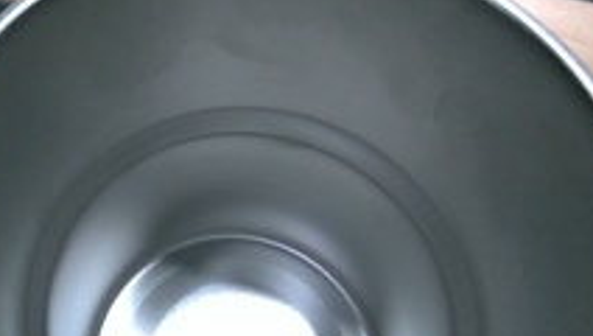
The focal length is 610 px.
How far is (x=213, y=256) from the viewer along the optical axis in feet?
0.363

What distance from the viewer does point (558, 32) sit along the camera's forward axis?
294mm

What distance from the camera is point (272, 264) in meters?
0.111

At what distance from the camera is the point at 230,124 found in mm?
93

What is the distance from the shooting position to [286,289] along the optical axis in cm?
11.1

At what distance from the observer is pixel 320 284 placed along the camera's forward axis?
109 millimetres

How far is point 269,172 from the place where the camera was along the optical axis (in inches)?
3.91
